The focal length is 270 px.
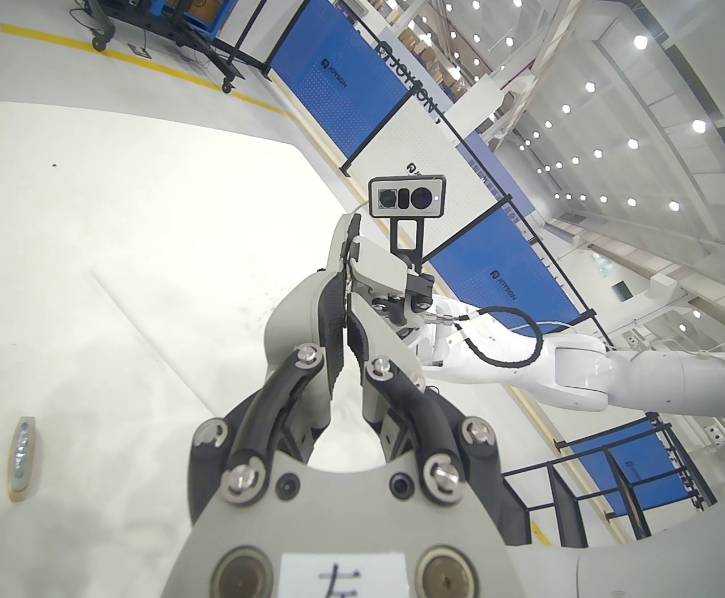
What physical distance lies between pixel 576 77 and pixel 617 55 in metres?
0.883

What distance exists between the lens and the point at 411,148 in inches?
111.58

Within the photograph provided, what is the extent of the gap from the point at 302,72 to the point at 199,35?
1.153 meters

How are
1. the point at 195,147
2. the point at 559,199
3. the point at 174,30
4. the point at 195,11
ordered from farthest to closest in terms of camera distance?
1. the point at 559,199
2. the point at 195,11
3. the point at 174,30
4. the point at 195,147

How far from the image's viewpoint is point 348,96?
2852 mm

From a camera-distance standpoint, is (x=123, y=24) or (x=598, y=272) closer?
(x=123, y=24)

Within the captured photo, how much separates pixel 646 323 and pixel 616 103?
11.845 ft

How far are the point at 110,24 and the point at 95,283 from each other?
223.3 centimetres

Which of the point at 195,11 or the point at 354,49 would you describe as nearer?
the point at 195,11

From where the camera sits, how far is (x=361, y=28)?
2563mm

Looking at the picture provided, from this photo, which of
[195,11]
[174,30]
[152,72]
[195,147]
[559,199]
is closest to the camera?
[195,147]

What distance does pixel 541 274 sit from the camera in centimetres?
280.5

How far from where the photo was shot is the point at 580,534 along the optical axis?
1.483 metres

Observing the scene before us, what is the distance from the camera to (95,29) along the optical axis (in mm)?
1440

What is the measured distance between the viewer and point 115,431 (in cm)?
19.4

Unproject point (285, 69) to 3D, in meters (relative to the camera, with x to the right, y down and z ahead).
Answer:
(-0.765, -2.604, 2.954)

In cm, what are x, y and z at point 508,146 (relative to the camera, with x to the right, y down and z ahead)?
(343.6, -335.1, 575.9)

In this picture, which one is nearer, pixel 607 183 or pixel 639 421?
pixel 639 421

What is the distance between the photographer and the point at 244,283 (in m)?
0.356

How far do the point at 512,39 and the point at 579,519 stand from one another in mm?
7273

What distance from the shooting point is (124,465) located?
0.188 meters

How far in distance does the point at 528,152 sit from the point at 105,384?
750.4 cm

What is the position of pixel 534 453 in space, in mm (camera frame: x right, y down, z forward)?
(2004, 1699, 2862)
